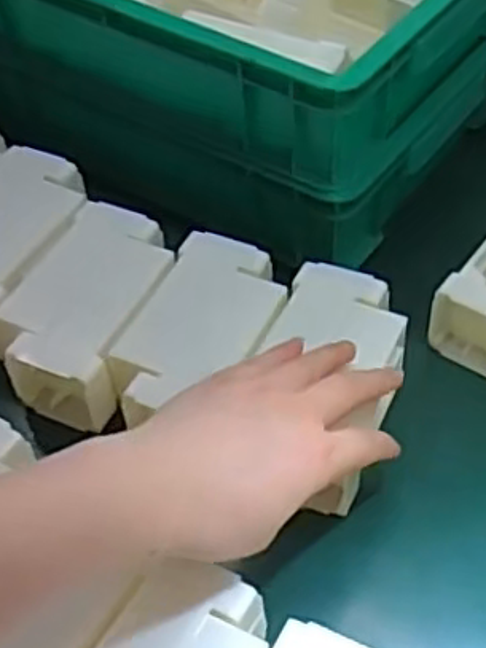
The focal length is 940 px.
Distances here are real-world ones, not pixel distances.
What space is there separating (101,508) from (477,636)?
8.40 inches

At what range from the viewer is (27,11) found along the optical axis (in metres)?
0.613

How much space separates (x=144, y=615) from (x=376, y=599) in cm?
12.2

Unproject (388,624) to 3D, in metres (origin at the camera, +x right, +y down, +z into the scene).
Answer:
(0.071, 0.148, 0.454)

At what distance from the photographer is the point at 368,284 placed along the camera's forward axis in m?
0.536

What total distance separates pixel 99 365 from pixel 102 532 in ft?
0.594

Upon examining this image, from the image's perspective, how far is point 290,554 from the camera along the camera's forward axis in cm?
47.7

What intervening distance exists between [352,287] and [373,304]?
1.6cm

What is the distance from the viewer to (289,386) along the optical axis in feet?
1.422

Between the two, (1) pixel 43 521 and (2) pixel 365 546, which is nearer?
(1) pixel 43 521

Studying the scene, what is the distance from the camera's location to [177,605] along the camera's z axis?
1.358 feet

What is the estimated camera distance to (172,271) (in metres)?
0.556

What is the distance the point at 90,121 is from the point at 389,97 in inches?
8.65

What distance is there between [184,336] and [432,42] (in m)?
0.225

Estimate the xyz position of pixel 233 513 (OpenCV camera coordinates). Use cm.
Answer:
(-0.4, 7.5, 36.9)

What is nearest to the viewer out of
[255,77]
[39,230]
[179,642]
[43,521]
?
[43,521]

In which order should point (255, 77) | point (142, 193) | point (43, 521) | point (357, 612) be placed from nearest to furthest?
point (43, 521), point (357, 612), point (255, 77), point (142, 193)

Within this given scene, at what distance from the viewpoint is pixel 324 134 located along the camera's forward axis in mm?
528

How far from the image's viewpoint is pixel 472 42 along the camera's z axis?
0.609 m

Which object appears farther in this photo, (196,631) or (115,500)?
(196,631)

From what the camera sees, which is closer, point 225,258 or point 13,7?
point 225,258

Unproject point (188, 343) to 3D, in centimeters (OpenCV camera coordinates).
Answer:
(-2.9, 1.1, 52.0)

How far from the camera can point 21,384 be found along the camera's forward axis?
0.540 m
